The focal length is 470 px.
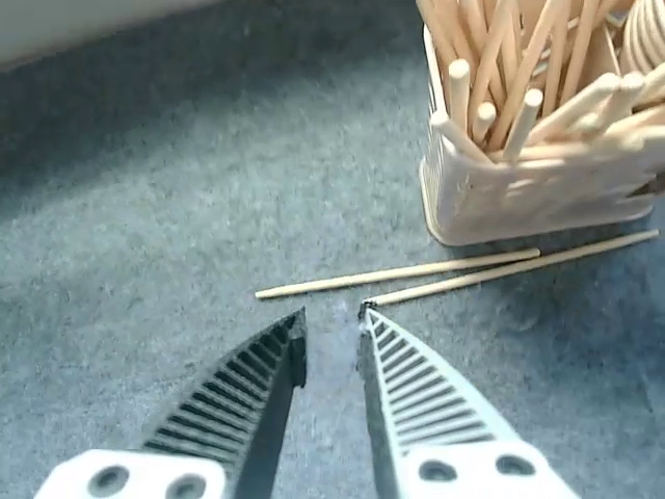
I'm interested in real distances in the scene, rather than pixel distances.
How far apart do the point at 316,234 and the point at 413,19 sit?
17.7 cm

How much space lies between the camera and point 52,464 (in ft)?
1.128

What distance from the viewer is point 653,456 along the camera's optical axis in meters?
0.271

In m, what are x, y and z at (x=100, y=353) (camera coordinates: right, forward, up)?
(-0.172, 0.351, -0.078)

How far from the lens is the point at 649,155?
19.5 cm

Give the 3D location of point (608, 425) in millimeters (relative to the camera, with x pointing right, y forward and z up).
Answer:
(164, 278, -104)

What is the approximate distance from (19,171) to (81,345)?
0.536ft

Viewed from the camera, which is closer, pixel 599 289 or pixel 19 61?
pixel 599 289

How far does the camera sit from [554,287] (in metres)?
0.297

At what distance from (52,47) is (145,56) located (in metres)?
0.093

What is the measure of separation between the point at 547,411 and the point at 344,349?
0.424 ft

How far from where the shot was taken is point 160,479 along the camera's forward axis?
71 millimetres

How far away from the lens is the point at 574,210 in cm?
28.3

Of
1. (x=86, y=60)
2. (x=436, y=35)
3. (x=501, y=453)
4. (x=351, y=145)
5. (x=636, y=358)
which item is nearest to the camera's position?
(x=501, y=453)

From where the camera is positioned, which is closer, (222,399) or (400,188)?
(222,399)

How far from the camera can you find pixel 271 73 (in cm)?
36.7

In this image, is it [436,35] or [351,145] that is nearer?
[436,35]

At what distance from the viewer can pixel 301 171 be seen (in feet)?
1.136

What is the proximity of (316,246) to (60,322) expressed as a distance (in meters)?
0.208

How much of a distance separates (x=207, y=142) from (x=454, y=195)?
0.213 metres

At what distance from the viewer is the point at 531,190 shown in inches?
9.08

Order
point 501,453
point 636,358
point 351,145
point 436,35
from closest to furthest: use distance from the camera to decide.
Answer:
point 501,453 → point 436,35 → point 636,358 → point 351,145

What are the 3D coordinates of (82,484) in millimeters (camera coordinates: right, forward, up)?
(-37, 70, -35)
